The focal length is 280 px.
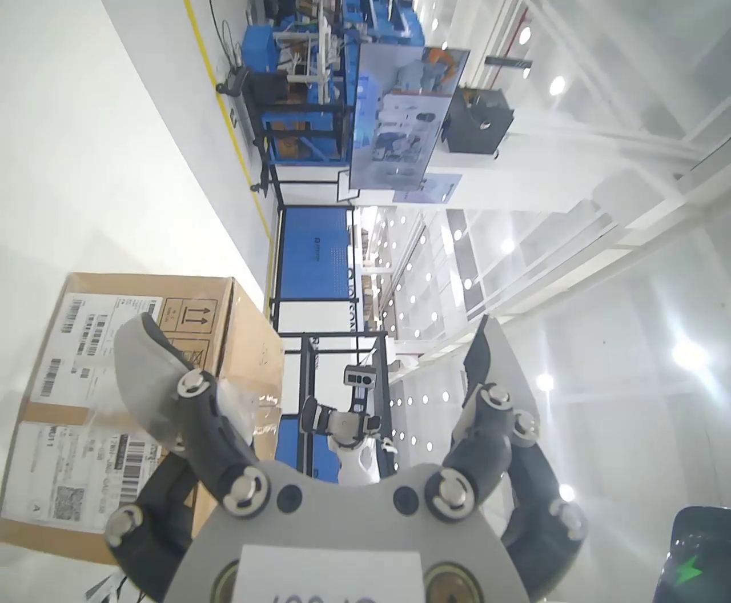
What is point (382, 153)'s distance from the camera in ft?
9.045

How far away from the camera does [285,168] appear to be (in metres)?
3.526

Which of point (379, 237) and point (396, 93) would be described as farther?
point (379, 237)

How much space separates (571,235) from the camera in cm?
419.6

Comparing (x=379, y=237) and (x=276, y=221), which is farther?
(x=379, y=237)

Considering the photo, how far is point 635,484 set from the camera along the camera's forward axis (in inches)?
125.07

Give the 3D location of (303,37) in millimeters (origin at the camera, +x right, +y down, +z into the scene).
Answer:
(-474, -2794, 2677)

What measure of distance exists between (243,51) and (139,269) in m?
3.147

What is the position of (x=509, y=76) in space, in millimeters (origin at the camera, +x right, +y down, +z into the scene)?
(2315, -3335, 3715)

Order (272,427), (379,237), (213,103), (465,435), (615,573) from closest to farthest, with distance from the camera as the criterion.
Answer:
(465,435)
(272,427)
(213,103)
(615,573)
(379,237)

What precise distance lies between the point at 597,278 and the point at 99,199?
230.13 inches

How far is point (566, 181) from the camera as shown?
3725 mm

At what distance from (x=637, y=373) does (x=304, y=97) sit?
5.501 m

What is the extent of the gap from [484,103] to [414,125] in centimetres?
137.6

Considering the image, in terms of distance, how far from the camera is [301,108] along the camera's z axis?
8.216 ft

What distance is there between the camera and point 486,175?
3616mm

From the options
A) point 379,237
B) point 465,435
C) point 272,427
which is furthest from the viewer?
point 379,237

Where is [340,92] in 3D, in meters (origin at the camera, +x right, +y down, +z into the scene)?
(-0.106, -2.484, 3.086)

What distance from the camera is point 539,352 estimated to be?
14.389 feet

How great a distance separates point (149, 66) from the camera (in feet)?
3.923

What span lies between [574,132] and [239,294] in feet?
16.537

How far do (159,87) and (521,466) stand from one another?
1.949m
